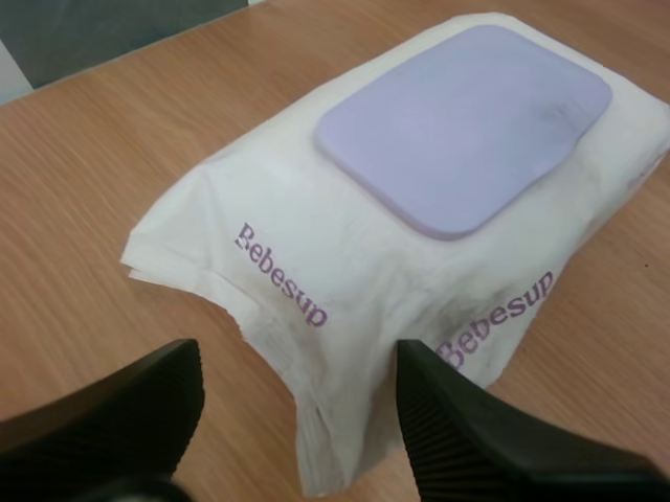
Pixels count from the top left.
measured depth of the surface at (73, 108) - 22.4 centimetres
depth reading for the surface at (369, 199) - 12.6 centimetres
distance between the surface at (643, 274) and the surface at (108, 174) - 27.5 centimetres
distance the surface at (506, 159) to the surface at (73, 108) - 22.8 centimetres
estimated depth of the surface at (236, 395) - 15.9 centimetres
distance the surface at (437, 140) to the surface at (236, 395) - 12.1 centimetres
camera range to the surface at (108, 174) - 20.4 centimetres
